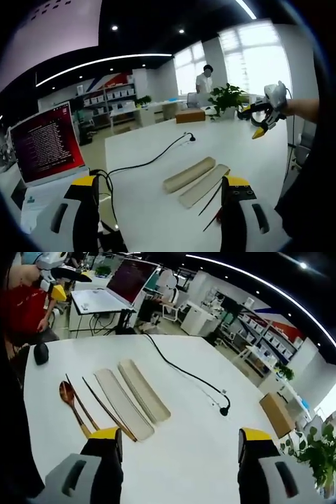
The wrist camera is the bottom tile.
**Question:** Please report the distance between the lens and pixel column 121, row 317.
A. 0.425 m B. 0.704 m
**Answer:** B.

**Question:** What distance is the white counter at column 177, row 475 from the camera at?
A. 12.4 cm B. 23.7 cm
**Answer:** B.

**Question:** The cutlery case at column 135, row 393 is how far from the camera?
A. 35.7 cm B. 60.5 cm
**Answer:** A.

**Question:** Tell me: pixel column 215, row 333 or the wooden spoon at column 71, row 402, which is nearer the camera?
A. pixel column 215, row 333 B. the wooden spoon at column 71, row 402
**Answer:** B.

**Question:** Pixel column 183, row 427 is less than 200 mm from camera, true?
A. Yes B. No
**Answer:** B.

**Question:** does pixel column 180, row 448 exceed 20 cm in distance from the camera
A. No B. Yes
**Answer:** B.

